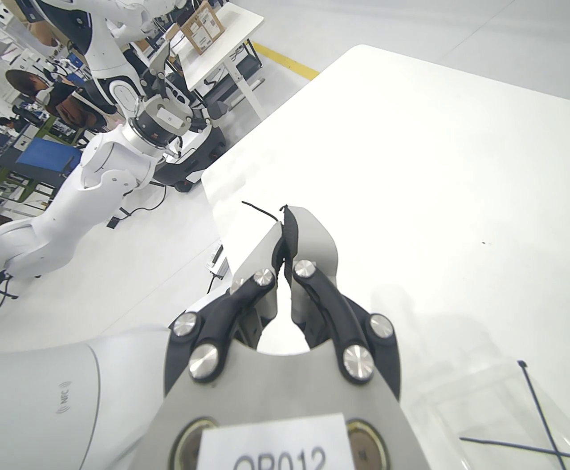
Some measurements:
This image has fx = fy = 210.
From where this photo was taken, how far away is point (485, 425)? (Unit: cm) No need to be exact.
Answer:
Point (485, 425) has a depth from the camera of 20 cm.
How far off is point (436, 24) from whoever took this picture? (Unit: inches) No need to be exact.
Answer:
Relative to the camera, point (436, 24) sits at a depth of 50 in.
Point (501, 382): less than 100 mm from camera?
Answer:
No.
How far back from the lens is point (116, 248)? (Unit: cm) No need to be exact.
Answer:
The estimated depth of point (116, 248) from the camera is 222 cm.
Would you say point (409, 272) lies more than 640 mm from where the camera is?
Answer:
No.
